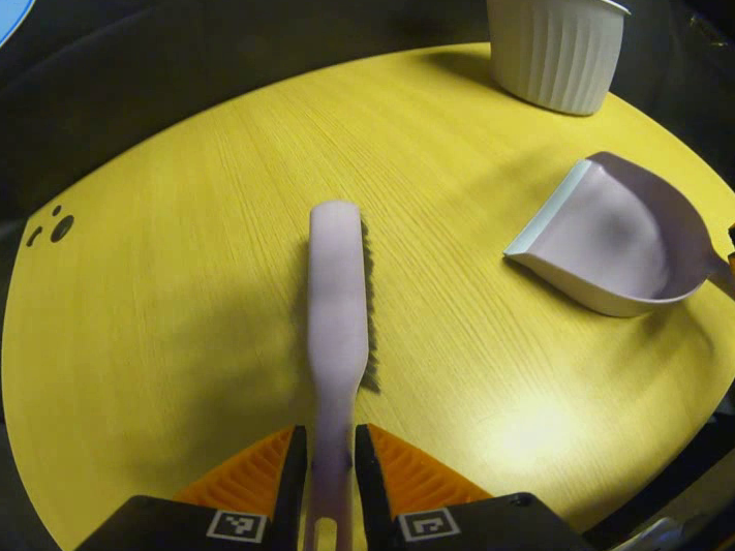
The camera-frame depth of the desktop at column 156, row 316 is 222 mm.
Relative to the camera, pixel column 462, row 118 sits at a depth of 336 mm.
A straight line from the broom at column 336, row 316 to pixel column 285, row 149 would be 240 mm long.
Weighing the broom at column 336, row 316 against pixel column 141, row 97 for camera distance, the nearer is the broom at column 336, row 316.
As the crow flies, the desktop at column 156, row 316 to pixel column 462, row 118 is 391 mm.
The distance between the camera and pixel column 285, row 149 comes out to 315 mm.
